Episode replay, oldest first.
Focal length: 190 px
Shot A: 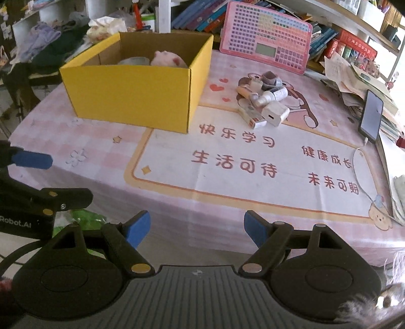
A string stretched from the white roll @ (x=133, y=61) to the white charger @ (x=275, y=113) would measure thirty-six centimetres.
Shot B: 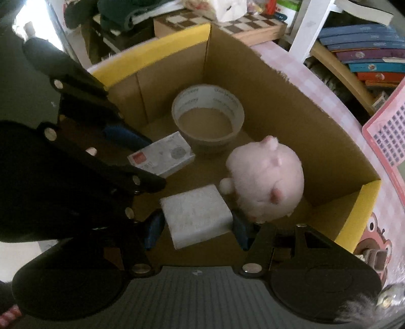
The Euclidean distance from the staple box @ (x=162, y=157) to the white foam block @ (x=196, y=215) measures six centimetres.
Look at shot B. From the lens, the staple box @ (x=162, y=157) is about sixteen centimetres away.
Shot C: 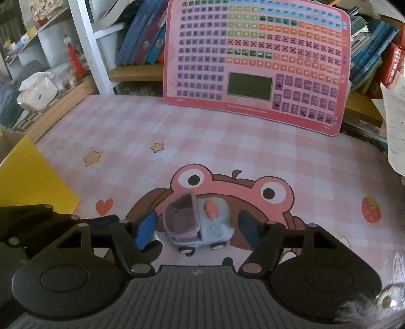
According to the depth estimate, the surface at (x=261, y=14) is twenty centimetres from the camera.
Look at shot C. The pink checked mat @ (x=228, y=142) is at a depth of twenty-five centimetres.
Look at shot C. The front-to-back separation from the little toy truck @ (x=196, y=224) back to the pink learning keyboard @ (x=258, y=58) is ten centimetres.
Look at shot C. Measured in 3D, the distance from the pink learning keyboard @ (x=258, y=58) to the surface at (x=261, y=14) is eight centimetres.
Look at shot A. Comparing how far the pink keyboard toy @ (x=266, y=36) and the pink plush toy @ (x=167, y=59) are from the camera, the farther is the pink keyboard toy.
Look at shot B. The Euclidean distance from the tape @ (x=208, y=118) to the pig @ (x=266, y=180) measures fourteen centimetres.
